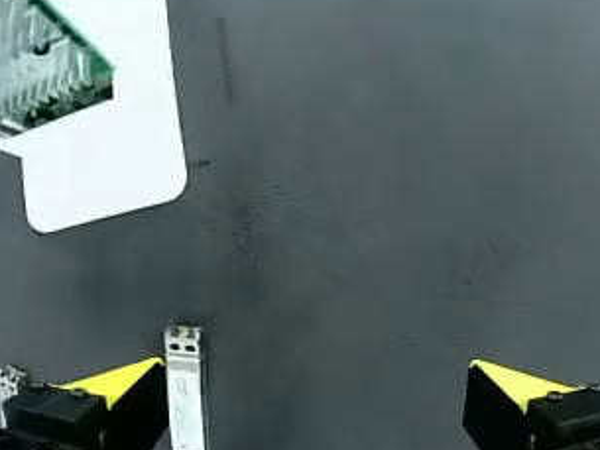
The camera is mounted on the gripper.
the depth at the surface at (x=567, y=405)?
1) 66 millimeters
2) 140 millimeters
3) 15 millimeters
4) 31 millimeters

1

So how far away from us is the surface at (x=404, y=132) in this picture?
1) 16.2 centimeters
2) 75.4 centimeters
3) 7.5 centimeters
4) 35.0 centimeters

1

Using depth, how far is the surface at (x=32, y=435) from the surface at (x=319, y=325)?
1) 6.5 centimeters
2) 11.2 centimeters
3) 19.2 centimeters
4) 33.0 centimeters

2

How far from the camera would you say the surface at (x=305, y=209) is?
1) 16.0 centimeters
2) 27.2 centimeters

1

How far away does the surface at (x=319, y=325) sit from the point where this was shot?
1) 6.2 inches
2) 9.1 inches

1

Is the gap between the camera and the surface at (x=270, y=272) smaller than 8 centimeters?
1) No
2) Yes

1

